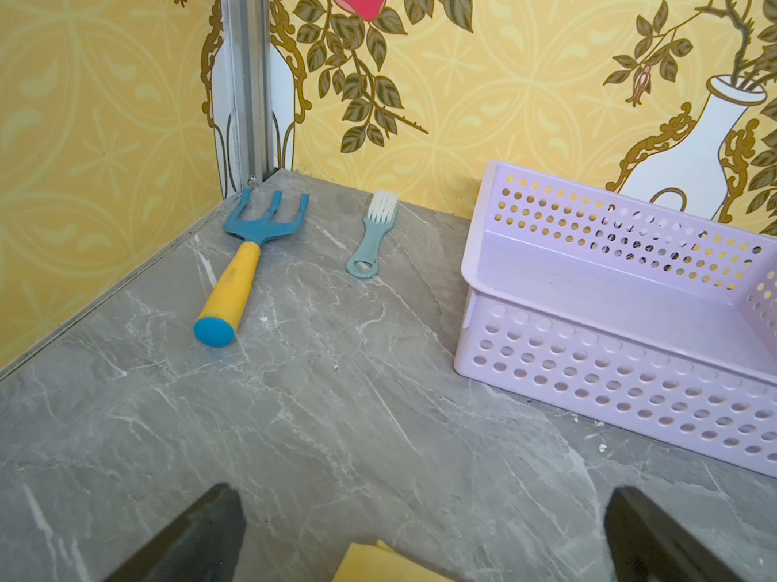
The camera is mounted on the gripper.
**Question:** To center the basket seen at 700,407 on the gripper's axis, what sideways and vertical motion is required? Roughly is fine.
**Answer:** right 19 centimetres; down 9 centimetres

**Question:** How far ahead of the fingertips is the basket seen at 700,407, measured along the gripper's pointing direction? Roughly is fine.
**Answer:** 13 centimetres

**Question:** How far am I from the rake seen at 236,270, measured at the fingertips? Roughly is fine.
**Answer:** 26 centimetres

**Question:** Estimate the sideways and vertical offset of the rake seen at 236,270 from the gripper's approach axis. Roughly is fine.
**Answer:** left 14 centimetres; down 4 centimetres

